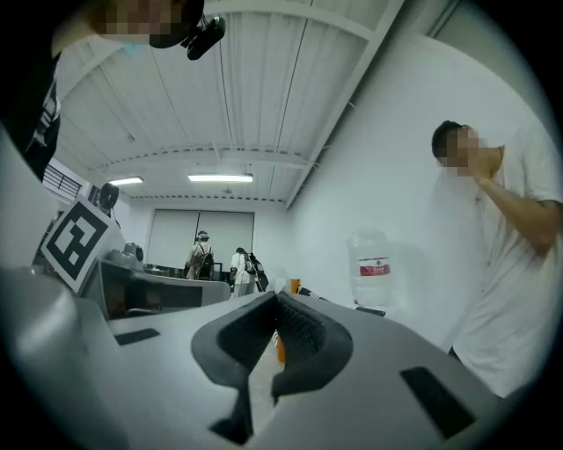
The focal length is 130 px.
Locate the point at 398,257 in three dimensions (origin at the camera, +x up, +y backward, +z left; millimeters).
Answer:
(-204, -690, -777)

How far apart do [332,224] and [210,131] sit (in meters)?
2.142

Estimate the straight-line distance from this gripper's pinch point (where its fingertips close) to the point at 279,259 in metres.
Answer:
3.419

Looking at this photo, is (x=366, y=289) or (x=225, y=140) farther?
(x=225, y=140)

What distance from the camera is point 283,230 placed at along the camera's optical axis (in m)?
3.684

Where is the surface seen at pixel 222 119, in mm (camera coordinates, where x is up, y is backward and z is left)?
(1434, -1403, 771)

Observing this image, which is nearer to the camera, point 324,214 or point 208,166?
point 324,214

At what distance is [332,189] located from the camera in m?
1.651

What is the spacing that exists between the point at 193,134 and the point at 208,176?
0.719 meters

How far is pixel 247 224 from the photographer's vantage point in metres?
3.827

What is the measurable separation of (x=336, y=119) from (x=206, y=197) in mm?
3746

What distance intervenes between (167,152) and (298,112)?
233.7cm

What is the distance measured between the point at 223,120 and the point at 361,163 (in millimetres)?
1788

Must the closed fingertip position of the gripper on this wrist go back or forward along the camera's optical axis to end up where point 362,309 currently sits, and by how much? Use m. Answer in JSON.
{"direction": "forward", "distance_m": 0.502}

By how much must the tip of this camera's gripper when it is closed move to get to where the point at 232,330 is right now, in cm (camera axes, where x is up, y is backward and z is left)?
(-0.4, 4.8, 1.8)

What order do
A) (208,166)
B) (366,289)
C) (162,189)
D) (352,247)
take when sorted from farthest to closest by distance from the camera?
(162,189) > (208,166) > (352,247) > (366,289)

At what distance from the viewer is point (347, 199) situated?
1.337 m

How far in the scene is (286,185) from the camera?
3.086m

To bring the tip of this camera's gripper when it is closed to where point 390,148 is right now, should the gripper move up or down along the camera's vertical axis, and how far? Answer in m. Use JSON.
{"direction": "up", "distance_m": 0.630}

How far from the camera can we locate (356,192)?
3.863ft

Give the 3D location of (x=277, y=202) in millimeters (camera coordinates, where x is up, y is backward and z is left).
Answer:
(713, -3956, 71)

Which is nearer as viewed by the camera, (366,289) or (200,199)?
(366,289)

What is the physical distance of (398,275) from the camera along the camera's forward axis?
657 mm

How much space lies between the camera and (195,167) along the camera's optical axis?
2.185 meters

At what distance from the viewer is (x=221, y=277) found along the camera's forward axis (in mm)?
3128

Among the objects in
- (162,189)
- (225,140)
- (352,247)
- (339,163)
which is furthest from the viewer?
(162,189)

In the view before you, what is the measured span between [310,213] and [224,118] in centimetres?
205.0
